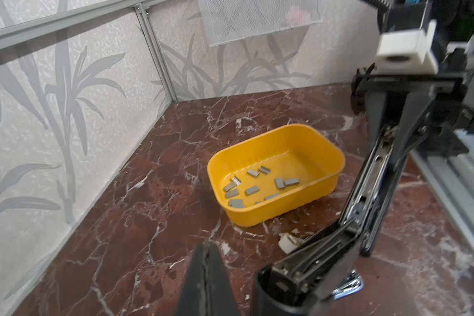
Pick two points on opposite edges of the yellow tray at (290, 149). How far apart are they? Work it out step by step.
Physical span ~ 16.8 cm
Edges: (262, 133), (293, 209)
Span in the image = sqrt((293 - 262)**2 + (209 - 133)**2) = 82 px
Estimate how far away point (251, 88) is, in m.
0.885
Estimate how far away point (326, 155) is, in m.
0.433
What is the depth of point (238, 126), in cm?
66.1
